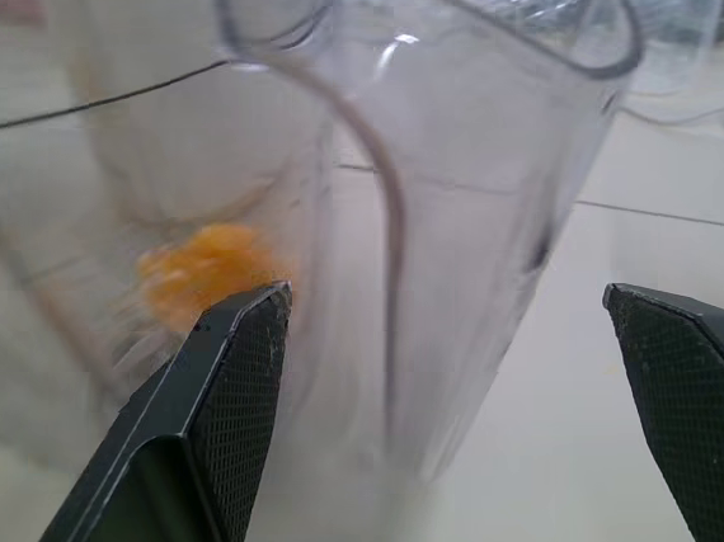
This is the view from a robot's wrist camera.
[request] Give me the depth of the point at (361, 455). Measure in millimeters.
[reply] approx. 179 mm
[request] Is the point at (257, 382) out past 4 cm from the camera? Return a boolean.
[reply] true
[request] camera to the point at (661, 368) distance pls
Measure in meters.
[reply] approx. 0.080 m
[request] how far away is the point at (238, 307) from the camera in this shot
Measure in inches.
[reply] approx. 3.1 in
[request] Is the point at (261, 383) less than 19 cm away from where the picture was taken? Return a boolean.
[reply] true
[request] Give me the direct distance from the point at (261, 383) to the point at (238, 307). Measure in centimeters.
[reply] approx. 1.3 cm
